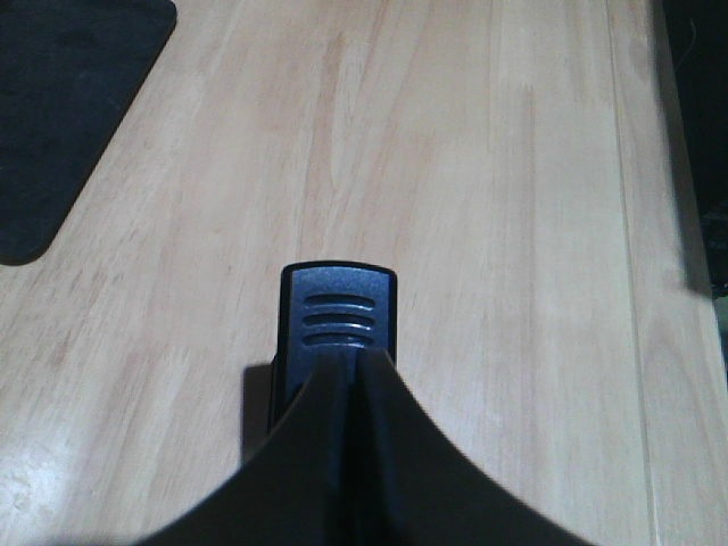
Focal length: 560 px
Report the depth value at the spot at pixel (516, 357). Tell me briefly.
Maybe 23.8 centimeters.
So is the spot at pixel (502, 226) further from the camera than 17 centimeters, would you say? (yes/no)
Yes
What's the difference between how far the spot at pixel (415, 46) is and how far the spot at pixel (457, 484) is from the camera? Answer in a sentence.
The gap is 25.8 centimeters.
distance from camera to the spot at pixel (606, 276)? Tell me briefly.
Looks like 26.2 centimeters.
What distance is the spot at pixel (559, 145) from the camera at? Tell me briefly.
About 30.2 centimeters from the camera.
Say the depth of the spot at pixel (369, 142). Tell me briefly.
Somewhere near 28.6 centimeters.
